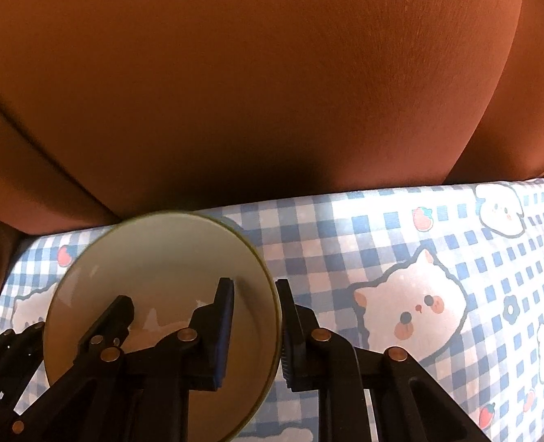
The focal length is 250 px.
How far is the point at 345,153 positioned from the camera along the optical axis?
178 millimetres

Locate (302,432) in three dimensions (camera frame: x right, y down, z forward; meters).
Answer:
(0.021, 0.123, 0.108)

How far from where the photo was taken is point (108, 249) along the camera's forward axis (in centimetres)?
10.8

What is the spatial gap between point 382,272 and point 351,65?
0.134 m

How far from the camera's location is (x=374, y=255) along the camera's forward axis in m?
0.169

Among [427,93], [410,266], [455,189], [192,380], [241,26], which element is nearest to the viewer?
[192,380]

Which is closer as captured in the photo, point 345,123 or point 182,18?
point 182,18

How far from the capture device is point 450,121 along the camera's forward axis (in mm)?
149

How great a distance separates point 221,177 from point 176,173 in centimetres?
3.4

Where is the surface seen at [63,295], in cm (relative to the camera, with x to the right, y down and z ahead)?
(-10.4, 3.8, 9.1)

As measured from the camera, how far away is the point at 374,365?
6.6 centimetres

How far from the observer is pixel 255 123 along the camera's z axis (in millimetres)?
144

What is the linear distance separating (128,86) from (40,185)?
0.121 m

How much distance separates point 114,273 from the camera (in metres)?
0.110

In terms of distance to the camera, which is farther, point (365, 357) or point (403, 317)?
point (403, 317)

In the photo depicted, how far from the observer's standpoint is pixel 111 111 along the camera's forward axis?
0.111m

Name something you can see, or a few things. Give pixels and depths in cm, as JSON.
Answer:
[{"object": "bowl", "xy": [156, 270], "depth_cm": 11.6}]

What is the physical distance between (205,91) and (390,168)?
16.0cm
